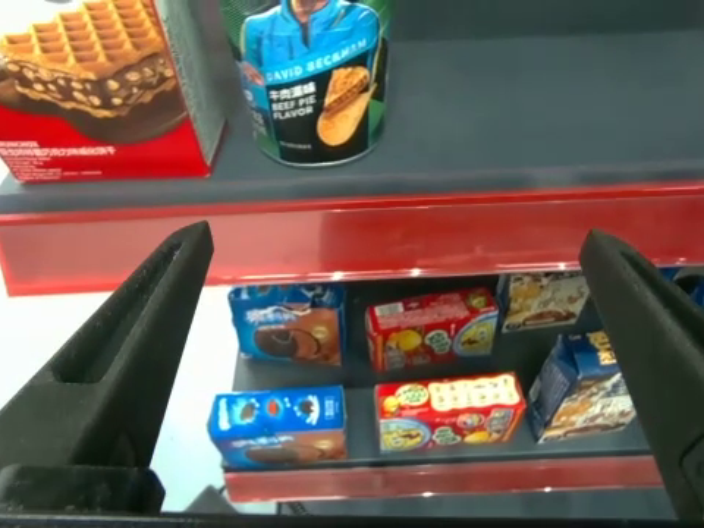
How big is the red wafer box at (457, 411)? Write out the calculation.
True size ≈ 14.9 cm
Opposite edges: (379, 419), (525, 405)
Apparent size = √((525 - 379)² + (419 - 405)²) = 147 px
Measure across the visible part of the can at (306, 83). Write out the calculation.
True size ≈ 6.4 cm
Opposite edges: (241, 83), (385, 83)
Apparent size = 385 - 241 = 144 px
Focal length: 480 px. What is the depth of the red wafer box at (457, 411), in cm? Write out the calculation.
Distance from the camera = focal length · true size / apparent size = 480 · 14.9 / 147 = 48.7 cm
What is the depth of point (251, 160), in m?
0.238
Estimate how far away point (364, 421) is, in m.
0.561
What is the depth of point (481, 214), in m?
0.223
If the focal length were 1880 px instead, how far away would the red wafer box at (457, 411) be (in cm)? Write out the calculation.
Distance from the camera = focal length · true size / apparent size = 1880 · 14.9 / 147 = 190.6 cm
